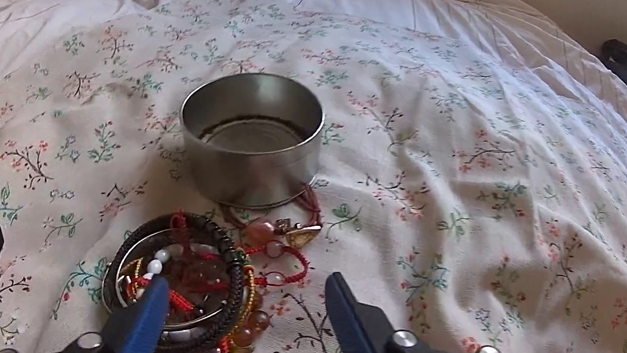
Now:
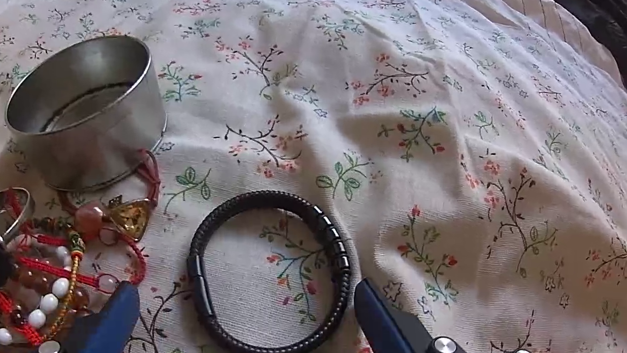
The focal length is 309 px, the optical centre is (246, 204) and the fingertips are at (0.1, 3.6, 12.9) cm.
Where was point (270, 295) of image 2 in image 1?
[401, 313]
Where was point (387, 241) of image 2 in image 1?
[484, 278]
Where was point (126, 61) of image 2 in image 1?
[288, 102]
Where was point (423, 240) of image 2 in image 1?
[508, 280]
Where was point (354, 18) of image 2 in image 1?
[457, 92]
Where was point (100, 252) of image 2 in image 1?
[266, 263]
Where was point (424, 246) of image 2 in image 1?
[508, 284]
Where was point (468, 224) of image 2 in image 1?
[537, 271]
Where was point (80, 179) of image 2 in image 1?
[245, 197]
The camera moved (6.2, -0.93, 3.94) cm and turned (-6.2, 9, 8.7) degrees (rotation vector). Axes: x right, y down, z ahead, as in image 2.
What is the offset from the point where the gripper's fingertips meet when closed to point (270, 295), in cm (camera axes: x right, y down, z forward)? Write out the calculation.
Match in image 1: (401, 313)
Lens distortion: too large to triangulate
Depth by eye ≈ 13.3 cm
Right of the camera = (x − centre x) × depth / focal length = (270 − 246) × 13.3 / 309 = 1.0 cm
Down from the camera = (y − centre y) × depth / focal length = (295 − 204) × 13.3 / 309 = 3.9 cm
Offset = (right, down, depth) − fingertips = (1.0, 3.9, 13.3) − (0.1, 3.6, 12.9) = (0.9, 0.3, 0.4) cm
Between the fingers? yes
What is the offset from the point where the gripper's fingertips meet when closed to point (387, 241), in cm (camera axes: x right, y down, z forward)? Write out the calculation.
Match in image 1: (484, 278)
Lens distortion: too large to triangulate
Depth by eye ≈ 13.0 cm
Right of the camera ≈ 6.4 cm
Down from the camera ≈ 1.7 cm
Offset = (right, down, depth) − fingertips = (6.4, 1.7, 13.0) − (0.1, 3.6, 12.9) = (6.3, -1.9, 0.1) cm
Between the fingers? no
